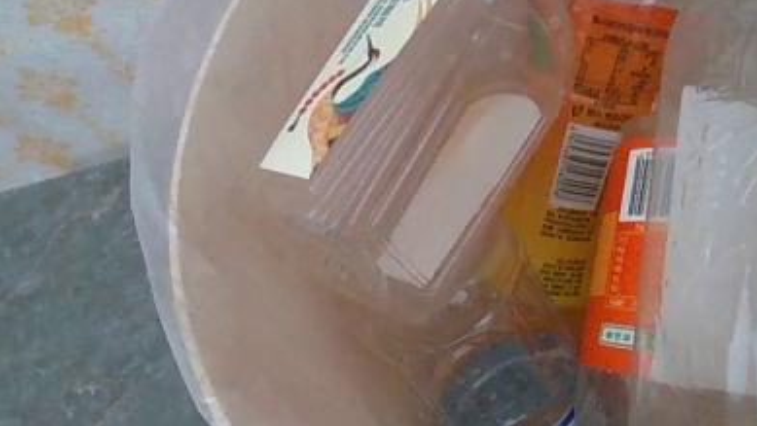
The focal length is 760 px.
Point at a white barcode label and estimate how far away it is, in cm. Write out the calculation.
Location: (586, 144)
Edges: (574, 209), (595, 128)
Size in pixels = sqrt((595 - 574)^2 + (209 - 128)^2) = 84 px
Real size ≈ 3.2 cm
Depth = focal length * real size / size in pixels = 760 * 3.2 / 84 = 29.0 cm
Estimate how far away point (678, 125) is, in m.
0.21
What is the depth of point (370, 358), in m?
0.26
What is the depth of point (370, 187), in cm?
20.7
